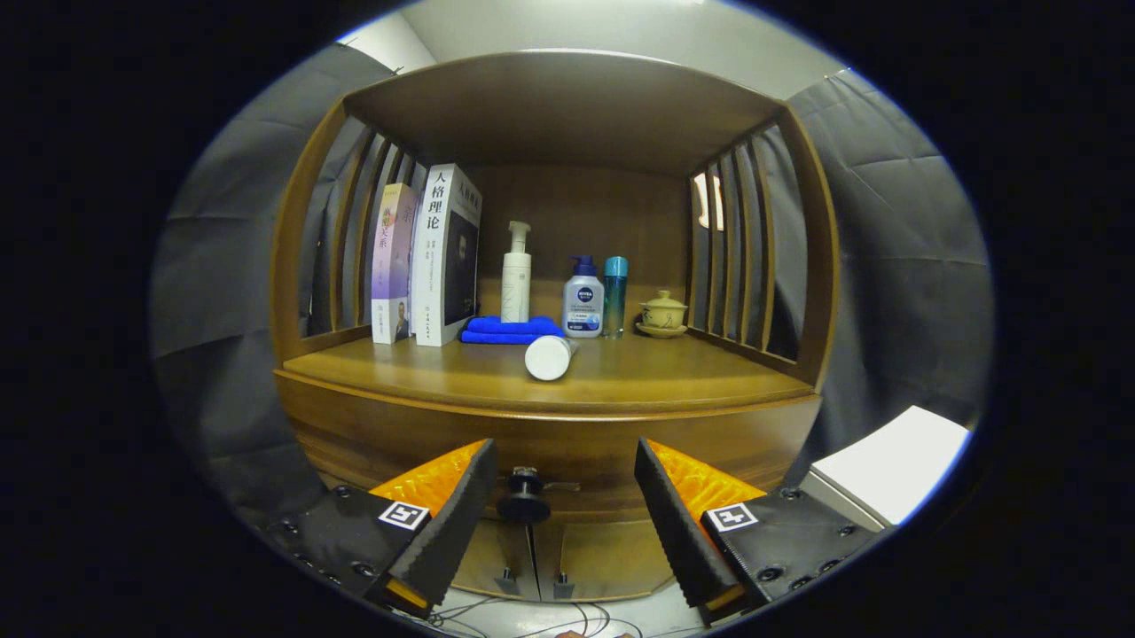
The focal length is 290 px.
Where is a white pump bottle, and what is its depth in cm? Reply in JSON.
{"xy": [518, 260], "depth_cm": 40.9}
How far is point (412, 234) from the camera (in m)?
0.33
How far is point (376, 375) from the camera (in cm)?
20.8
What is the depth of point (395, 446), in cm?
17.4
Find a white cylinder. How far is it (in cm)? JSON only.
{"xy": [550, 351], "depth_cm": 23.2}
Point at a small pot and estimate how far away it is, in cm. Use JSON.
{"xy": [663, 313], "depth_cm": 42.4}
